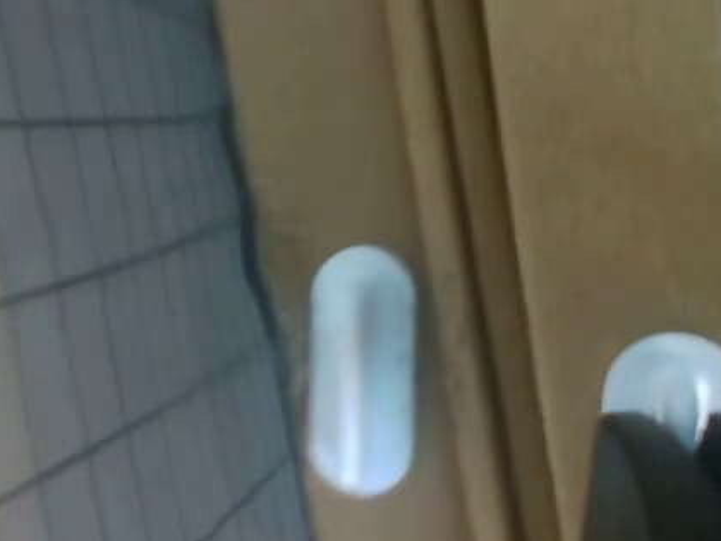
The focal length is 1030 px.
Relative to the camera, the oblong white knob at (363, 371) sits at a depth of 16.2 centimeters.
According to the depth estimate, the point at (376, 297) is 16.1 centimeters from the camera.
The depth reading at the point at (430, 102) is 15.4 centimeters.
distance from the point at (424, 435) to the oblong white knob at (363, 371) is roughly 1.5 centimeters
